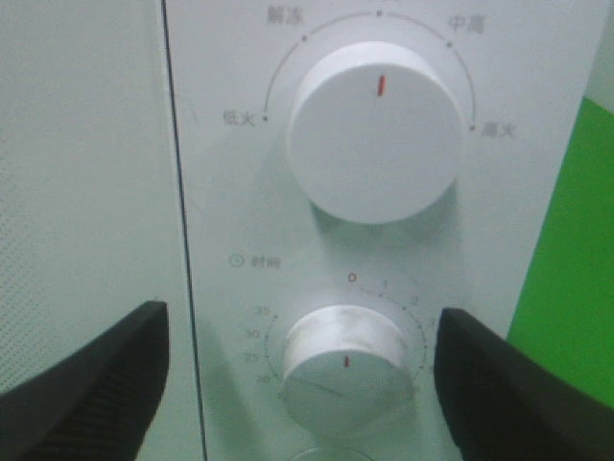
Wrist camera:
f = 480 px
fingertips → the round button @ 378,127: 5.6 centimeters
